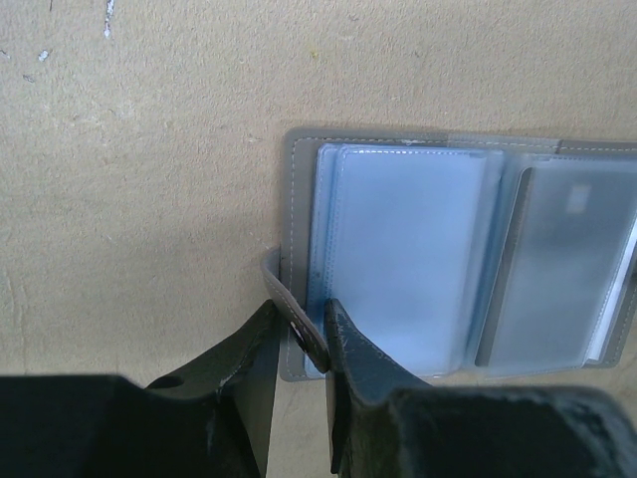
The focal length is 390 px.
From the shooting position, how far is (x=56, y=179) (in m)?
0.125

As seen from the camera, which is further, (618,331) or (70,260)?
(618,331)

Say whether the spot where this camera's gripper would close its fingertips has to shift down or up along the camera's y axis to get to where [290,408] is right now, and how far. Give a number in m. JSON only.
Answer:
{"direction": "down", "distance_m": 0.050}

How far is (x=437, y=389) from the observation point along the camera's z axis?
0.109 feet

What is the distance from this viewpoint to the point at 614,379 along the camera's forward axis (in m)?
0.202

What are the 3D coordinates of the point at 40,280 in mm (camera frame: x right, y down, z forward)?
(-100, 13, 135)

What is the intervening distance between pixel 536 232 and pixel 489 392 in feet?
0.442

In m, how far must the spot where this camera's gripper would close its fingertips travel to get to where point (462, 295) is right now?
0.065

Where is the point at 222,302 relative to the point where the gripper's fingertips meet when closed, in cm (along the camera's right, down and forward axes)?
(-3.1, -0.2, 0.2)

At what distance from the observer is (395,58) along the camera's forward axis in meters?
0.130

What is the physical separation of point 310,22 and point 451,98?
0.055m

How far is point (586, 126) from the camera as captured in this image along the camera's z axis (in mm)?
150

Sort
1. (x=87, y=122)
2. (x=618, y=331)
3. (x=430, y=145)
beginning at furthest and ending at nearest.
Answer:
(x=618, y=331) → (x=430, y=145) → (x=87, y=122)

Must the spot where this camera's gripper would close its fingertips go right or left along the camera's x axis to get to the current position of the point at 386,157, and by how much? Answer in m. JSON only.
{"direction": "right", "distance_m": 0.030}

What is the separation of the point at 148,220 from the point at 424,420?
0.126m

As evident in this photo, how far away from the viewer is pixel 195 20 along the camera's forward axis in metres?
0.117

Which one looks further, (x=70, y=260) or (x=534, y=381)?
(x=534, y=381)

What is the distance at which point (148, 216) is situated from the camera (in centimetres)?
13.4

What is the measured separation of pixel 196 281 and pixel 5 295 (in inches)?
2.58

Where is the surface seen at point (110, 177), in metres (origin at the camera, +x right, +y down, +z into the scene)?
(-0.071, -0.021, 0.128)

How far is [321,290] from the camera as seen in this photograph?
0.147m

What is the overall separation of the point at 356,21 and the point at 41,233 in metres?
0.127

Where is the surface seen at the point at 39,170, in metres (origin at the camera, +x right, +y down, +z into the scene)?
(-0.092, -0.023, 0.123)

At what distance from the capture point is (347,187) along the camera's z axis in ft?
0.442

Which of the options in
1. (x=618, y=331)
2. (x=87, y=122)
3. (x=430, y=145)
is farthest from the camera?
(x=618, y=331)

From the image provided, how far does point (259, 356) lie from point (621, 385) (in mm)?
215
